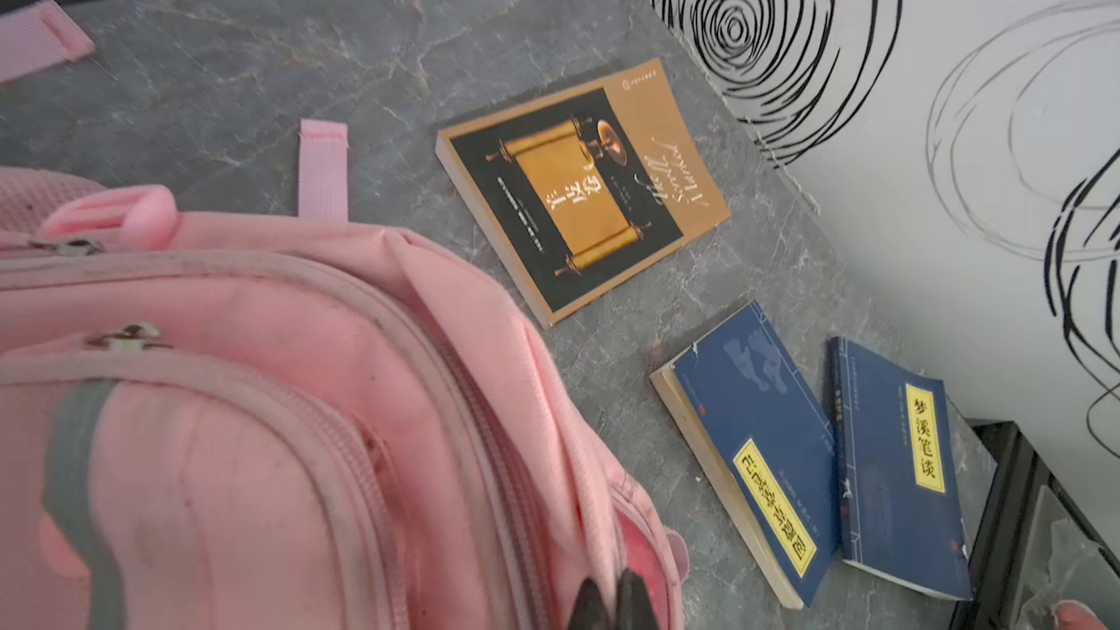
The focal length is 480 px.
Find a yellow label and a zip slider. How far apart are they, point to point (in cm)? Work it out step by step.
Yellow label: at (748, 461), depth ~ 35.0 cm
Zip slider: at (138, 337), depth ~ 13.6 cm
Gap across the image ~ 25.3 cm
Depth gap = 35.0 - 13.6 = 21.4 cm
Distance = sqrt(gap across the image**2 + depth gap**2) = sqrt(25.3**2 + 21.4**2) = 33.1 cm
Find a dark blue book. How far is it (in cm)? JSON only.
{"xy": [895, 457], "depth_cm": 41.7}
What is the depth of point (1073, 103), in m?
0.374
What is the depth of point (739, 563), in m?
0.341
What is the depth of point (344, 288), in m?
0.129
